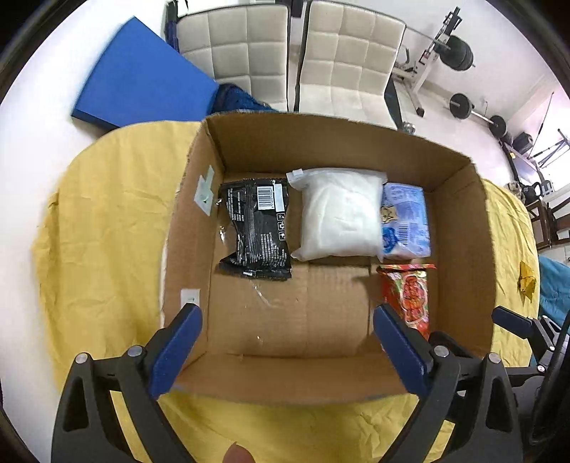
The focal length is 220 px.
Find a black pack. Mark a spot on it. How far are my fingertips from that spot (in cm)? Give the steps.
Where the fingertips would meet: pixel (284, 299), depth ≈ 13.1 cm
Black pack: pixel (257, 228), depth ≈ 25.0 cm
Forward = object depth - fingertip depth = 25.0 - 13.1 = 11.9 cm
Right of the fingertips ≈ -3.1 cm
Down from the fingertips ≈ -5.1 cm
Straight-line distance = √(forward² + right² + down²) = √(11.9² + (-3.1)² + (-5.1)²) = 13.3 cm
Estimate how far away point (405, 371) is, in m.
0.073
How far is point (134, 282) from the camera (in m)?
0.247
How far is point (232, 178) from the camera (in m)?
0.284
